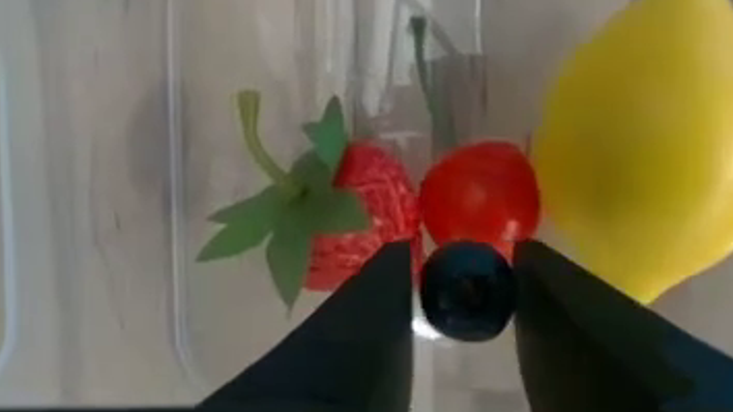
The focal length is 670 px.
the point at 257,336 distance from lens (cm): 16
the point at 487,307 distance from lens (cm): 10
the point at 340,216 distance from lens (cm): 14
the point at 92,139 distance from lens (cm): 16
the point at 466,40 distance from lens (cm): 15
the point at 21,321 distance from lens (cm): 17
